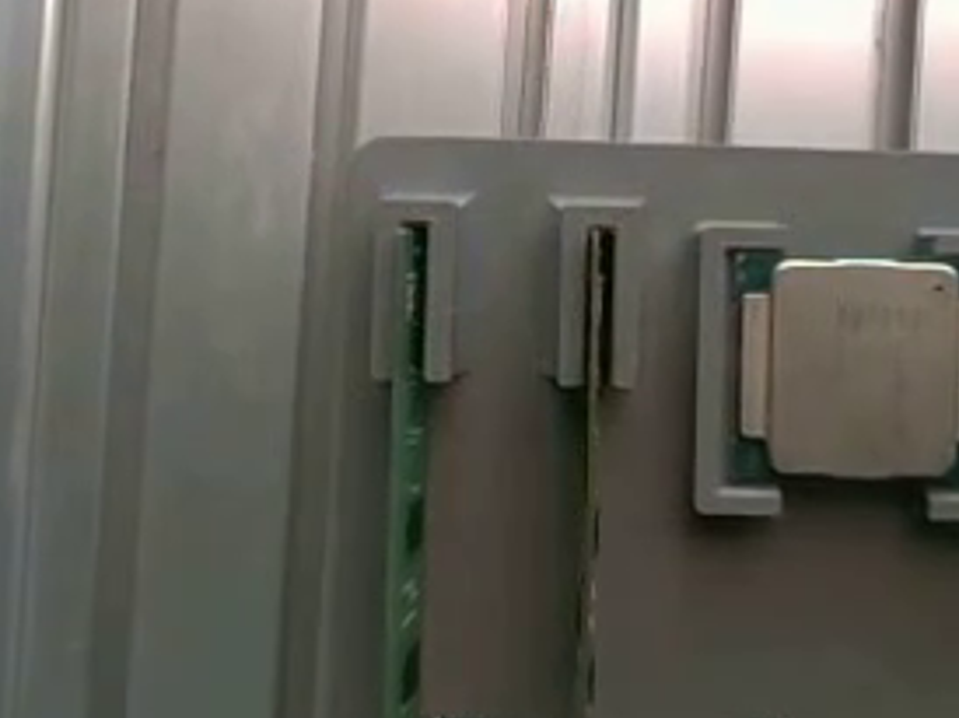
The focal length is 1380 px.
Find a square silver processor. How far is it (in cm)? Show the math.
Pixel: (862, 408)
Endpoints: (860, 478), (865, 265)
Size in the image = sqrt((865 - 860)^2 + (478 - 265)^2) = 213 px
Actual size ≈ 4.3 cm
Depth = focal length * actual size / size in the image = 1380 * 4.3 / 213 = 27.9 cm
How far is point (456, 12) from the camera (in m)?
0.297
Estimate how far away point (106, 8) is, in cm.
29.5
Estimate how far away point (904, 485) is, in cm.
28.8
